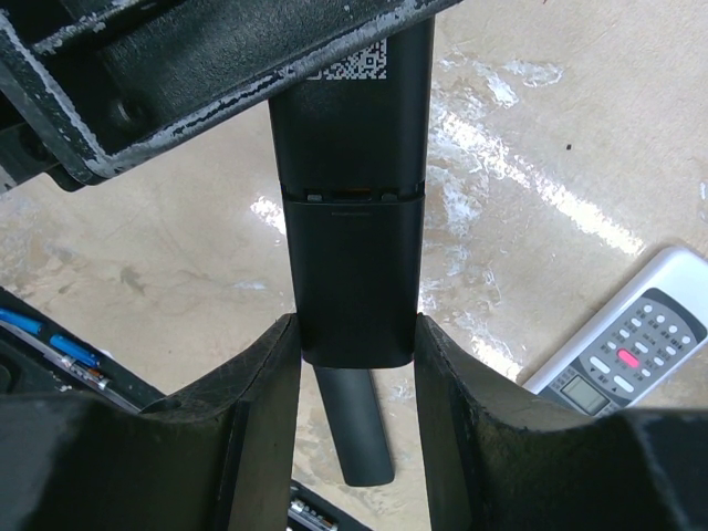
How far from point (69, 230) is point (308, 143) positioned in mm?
292

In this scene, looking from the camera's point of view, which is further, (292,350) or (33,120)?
(292,350)

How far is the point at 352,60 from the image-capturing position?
0.095m

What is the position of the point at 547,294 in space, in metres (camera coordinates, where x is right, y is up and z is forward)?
(0.116, -0.014, 0.274)

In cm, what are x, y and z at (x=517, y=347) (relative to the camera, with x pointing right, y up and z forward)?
(10.1, -5.0, 28.4)

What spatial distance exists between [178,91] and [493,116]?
0.210 metres

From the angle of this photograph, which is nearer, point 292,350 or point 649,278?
point 292,350

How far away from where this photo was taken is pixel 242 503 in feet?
0.226

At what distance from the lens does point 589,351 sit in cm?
26.1

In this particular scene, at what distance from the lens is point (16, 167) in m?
0.079

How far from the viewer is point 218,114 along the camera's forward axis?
0.086m

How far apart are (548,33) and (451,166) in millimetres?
88

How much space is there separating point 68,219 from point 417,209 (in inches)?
11.94

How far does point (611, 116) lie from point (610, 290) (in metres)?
0.103

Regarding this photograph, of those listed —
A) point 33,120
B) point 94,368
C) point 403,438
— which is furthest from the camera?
point 94,368

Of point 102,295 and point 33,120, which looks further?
point 102,295

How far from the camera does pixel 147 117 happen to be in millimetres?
89

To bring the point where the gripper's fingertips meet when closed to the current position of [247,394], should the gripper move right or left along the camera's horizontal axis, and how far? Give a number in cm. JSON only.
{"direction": "left", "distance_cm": 2.0}

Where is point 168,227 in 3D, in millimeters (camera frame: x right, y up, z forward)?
(-136, 32, 304)

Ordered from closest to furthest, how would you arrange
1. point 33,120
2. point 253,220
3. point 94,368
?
point 33,120 < point 253,220 < point 94,368

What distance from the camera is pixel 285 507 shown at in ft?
0.332

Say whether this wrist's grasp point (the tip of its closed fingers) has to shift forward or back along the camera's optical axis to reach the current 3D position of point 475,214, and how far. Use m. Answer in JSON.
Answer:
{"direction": "forward", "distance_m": 0.120}

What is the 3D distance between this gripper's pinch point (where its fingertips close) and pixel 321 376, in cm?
16.1

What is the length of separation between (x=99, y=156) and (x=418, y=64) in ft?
0.230

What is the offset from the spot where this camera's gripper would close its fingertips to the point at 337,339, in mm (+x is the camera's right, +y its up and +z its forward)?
(-7, -4, -8)

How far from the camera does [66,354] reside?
35.8cm

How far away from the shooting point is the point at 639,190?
25.1cm
